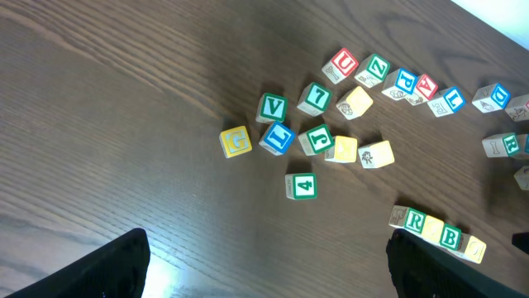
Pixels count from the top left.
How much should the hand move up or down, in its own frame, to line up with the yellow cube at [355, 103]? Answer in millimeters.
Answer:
28 mm down
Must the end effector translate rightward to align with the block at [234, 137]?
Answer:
no
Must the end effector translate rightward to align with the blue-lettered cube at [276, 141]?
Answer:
yes
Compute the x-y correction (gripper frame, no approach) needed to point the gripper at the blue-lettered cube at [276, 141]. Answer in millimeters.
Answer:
12 mm to the right, 60 mm down
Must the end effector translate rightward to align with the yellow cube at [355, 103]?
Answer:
yes
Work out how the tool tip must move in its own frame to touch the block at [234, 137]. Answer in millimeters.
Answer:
37 mm to the left, 52 mm down, 213 mm forward
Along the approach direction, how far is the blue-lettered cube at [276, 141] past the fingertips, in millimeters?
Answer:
222 mm
